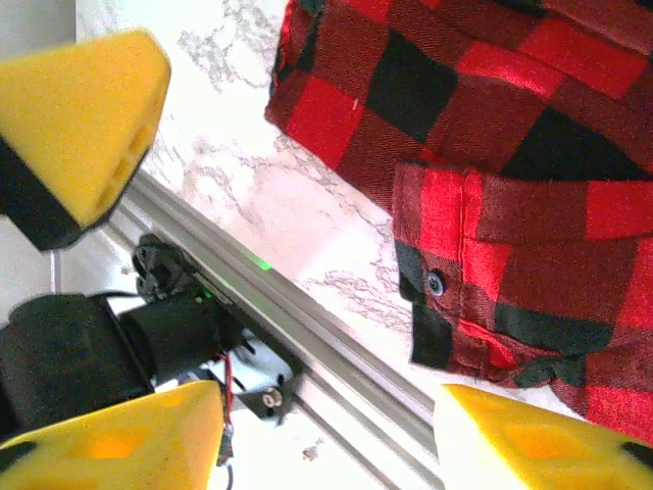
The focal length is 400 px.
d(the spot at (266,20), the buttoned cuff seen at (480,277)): 7.3 in
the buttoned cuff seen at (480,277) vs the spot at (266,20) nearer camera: the buttoned cuff seen at (480,277)
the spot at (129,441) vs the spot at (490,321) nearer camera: the spot at (129,441)
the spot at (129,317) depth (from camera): 10.6 in
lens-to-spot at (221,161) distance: 11.1 in
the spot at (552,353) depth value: 6.1 in
